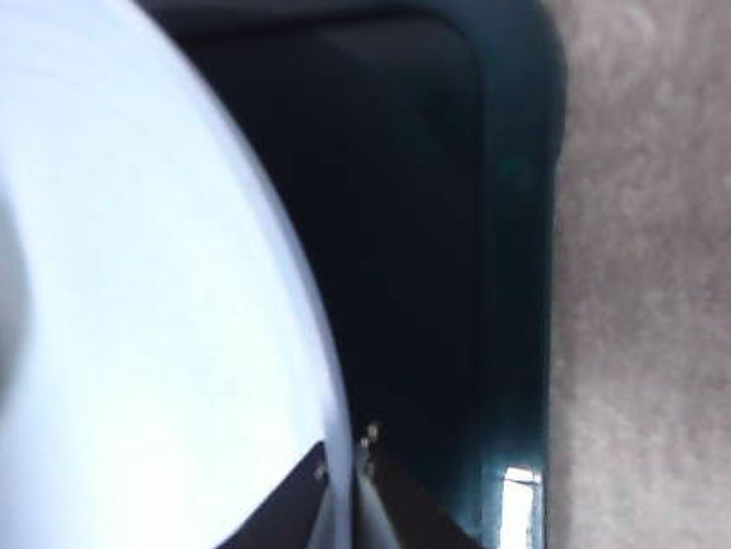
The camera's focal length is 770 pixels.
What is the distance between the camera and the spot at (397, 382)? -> 156 mm
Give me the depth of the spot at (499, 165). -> 142 mm
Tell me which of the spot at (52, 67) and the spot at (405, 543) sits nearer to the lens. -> the spot at (405, 543)
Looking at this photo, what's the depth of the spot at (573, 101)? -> 143 mm
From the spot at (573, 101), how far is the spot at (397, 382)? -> 63 mm
